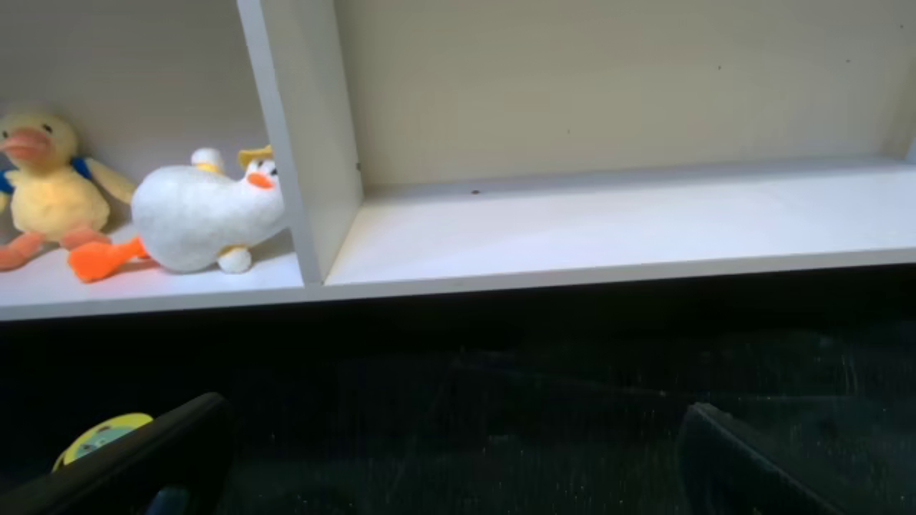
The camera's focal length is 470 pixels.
Is the separation between the divider at [294, 143] and the tool tip below 0.35 m?

yes

How far left or right should I steer the arm to line up with the goose at [201, 222]?

0.182 m left

Suppose you drive the end effector forward by 0.12 m. Would you still come up short of the goose at [201, 222]?

yes

